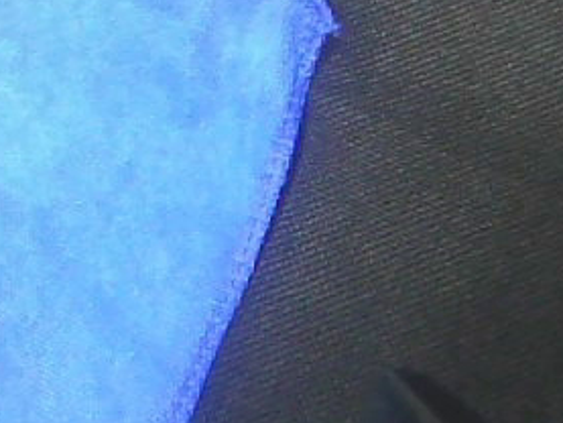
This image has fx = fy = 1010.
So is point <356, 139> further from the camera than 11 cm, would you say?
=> yes
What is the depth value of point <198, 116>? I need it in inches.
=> 9.9 in
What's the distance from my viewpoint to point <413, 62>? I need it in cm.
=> 26.1 cm
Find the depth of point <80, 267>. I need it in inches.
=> 9.5 in
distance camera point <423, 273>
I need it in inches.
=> 9.9 in
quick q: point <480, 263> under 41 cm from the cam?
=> yes
